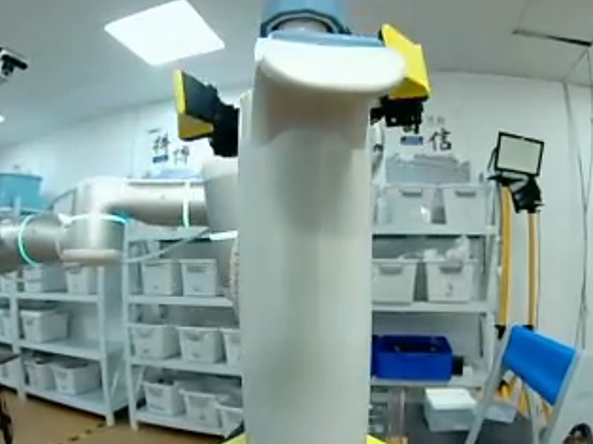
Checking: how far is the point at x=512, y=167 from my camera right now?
1.83 metres
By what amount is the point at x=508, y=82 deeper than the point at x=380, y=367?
0.64 metres
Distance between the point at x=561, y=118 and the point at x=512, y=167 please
1.23 metres
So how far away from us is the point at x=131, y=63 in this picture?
2.66 metres
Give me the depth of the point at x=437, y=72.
2.75 metres
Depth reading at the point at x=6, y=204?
2.90 metres
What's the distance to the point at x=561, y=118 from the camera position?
2.48 metres
